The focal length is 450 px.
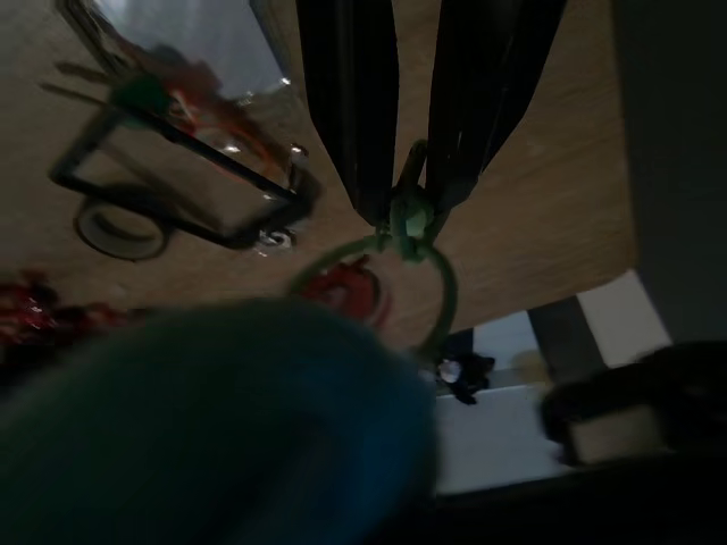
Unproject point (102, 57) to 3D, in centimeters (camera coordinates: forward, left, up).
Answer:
(17.9, 10.5, 8.7)

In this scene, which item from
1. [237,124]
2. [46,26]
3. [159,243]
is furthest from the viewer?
[159,243]

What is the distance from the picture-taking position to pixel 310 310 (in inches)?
3.04

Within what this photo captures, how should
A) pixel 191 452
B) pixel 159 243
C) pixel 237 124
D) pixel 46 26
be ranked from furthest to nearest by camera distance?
pixel 159 243, pixel 237 124, pixel 46 26, pixel 191 452

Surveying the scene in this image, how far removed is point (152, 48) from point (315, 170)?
91mm

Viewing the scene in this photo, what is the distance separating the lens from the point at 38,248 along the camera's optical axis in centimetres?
27.4

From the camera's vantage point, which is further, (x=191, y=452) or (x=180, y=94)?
(x=180, y=94)

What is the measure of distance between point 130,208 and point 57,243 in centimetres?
6.5

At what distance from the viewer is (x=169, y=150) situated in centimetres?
21.8

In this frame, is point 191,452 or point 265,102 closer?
point 191,452

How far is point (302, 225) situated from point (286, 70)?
9.8cm

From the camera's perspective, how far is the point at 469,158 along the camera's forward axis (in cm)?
8.3

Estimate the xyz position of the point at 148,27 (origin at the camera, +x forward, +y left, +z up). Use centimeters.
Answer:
(17.3, 8.4, 9.5)

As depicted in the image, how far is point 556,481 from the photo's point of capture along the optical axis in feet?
0.20

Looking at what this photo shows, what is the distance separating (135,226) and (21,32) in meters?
0.11

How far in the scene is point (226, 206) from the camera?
0.25 meters

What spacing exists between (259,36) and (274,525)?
182mm

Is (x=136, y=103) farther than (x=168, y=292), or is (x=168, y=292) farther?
(x=168, y=292)

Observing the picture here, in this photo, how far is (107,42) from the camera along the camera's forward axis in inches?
6.88

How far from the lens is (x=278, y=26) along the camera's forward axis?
0.586ft

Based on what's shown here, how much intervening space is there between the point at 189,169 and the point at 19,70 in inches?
2.91

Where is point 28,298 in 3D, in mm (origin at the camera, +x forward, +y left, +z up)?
(309, 232, -14)

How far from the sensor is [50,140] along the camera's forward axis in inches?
8.17
